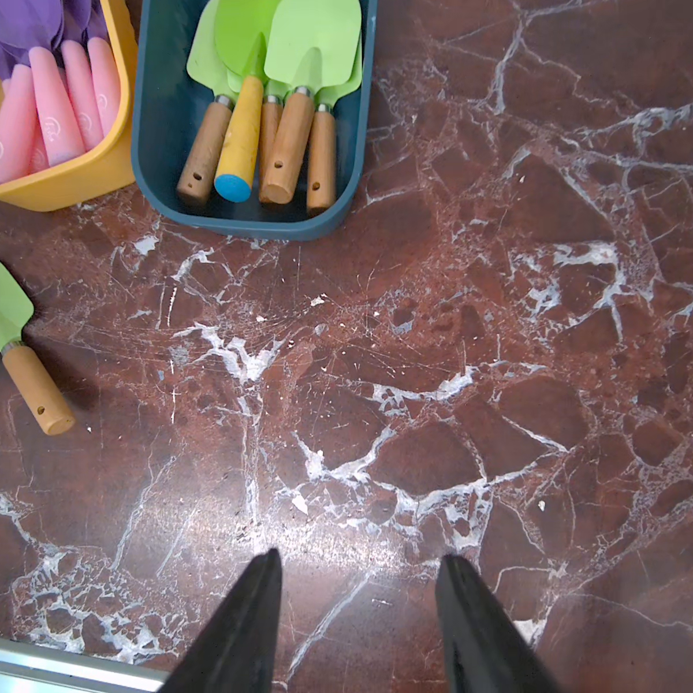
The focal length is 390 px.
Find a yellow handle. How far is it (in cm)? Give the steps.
Location: (36, 386)
Endpoints: (12, 346), (63, 432)
Apparent size = √((63 - 12)² + (432 - 346)²) = 100 px
Actual size ≈ 8.4 cm
Distance = focal length × actual size / apparent size = 390 × 8.4 / 100 = 32.8 cm
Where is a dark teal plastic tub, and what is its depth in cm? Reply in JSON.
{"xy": [171, 99], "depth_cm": 30.9}
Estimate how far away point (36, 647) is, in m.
0.338
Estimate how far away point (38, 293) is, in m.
0.347
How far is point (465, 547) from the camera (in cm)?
32.2
